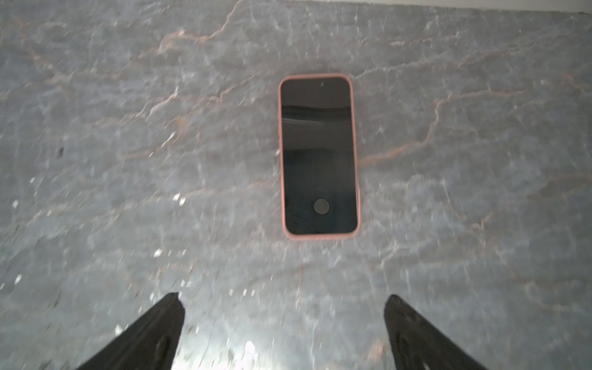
Along the viewing direction, how far away is the cased phone at pixel (320, 156)?
[A] 5.5 inches
[B] 8.2 inches
Answer: [B] 8.2 inches
How far away from the viewer does the spot at (393, 271) sit?
[A] 17.4 inches
[B] 3.8 inches
[C] 8.1 inches
[D] 37.3 inches
Answer: [C] 8.1 inches
How far from the camera would you say the spot at (164, 207) is?
[A] 8.3 inches
[B] 14.4 inches
Answer: [A] 8.3 inches
Estimate the camera's range to the spot at (367, 124).
[A] 8.6 inches
[B] 1.0 inches
[C] 2.0 inches
[D] 4.2 inches
Answer: [A] 8.6 inches
